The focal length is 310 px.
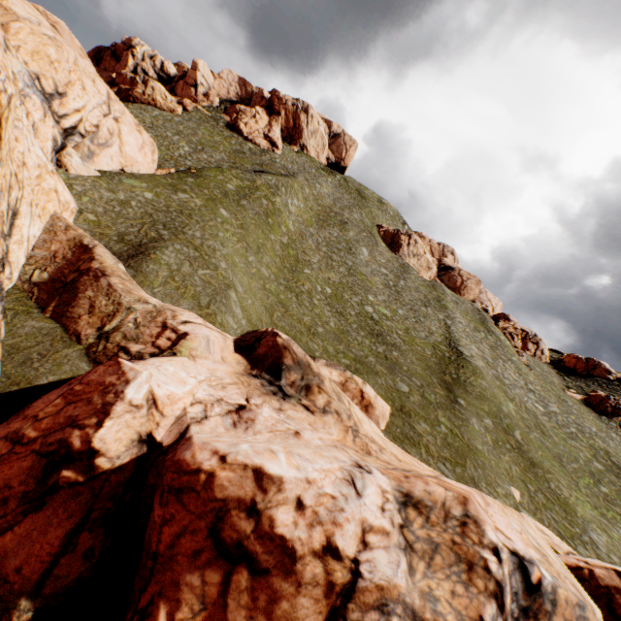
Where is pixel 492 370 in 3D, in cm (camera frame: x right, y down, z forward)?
(2322, 762, 3962)

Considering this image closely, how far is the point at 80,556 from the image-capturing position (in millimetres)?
7797

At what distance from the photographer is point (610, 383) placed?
5512cm

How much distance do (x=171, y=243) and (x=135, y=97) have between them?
162ft

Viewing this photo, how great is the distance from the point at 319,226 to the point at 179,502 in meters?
46.8

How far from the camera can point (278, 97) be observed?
2844 inches

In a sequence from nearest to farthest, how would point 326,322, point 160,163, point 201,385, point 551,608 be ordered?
point 551,608 → point 201,385 → point 326,322 → point 160,163

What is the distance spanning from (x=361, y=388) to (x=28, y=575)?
57.1 feet

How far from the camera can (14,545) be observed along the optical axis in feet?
25.4

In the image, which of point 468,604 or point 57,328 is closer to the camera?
point 468,604

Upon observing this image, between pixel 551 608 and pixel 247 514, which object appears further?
pixel 551 608

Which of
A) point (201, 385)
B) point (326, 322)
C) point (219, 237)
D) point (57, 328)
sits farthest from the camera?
point (326, 322)

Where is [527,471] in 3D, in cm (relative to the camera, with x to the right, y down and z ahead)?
(1737, 1287, 2488)

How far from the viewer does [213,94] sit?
72.8 m

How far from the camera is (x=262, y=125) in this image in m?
70.1

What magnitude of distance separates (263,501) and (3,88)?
1665cm

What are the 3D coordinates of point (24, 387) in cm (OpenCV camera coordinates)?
(-1145, 309, 1244)

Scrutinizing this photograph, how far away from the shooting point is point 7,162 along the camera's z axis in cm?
1343

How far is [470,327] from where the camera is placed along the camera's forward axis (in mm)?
49469

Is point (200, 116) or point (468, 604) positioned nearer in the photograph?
point (468, 604)

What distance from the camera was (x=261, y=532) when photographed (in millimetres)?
7527

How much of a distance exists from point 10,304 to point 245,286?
14.1 meters

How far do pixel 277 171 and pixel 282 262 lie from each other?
32687 millimetres
